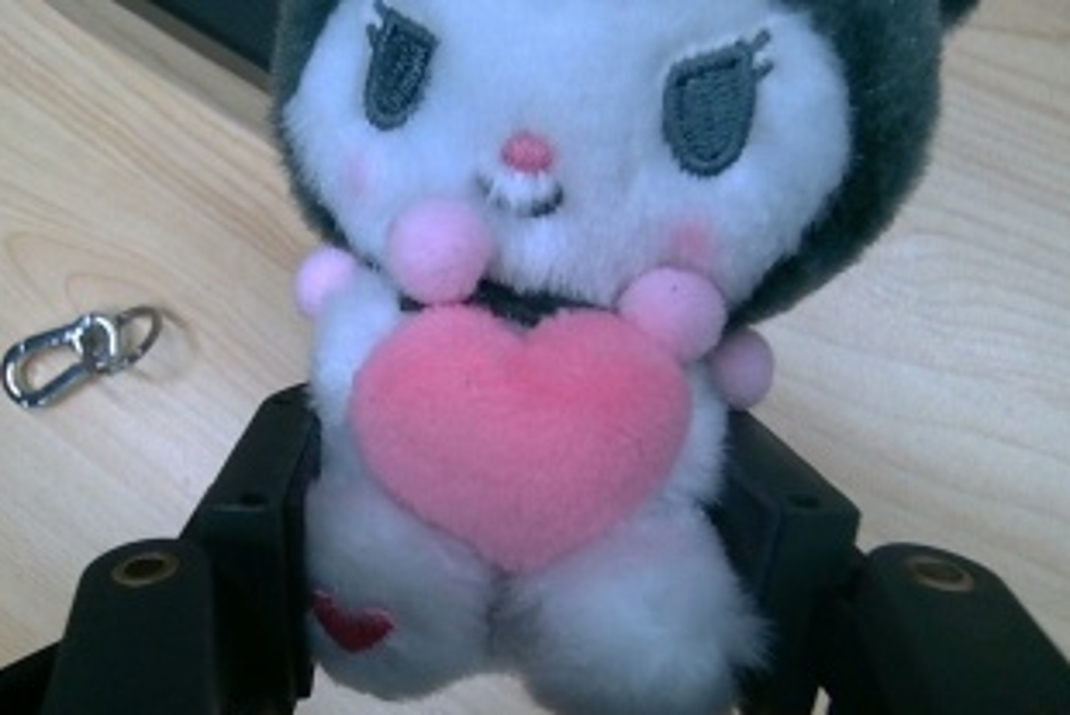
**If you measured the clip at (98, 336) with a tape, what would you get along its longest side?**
6.1 centimetres

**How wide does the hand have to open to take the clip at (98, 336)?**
2.0 centimetres

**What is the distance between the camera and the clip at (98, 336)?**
25.3 centimetres

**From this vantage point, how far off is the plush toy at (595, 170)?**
7.5 centimetres

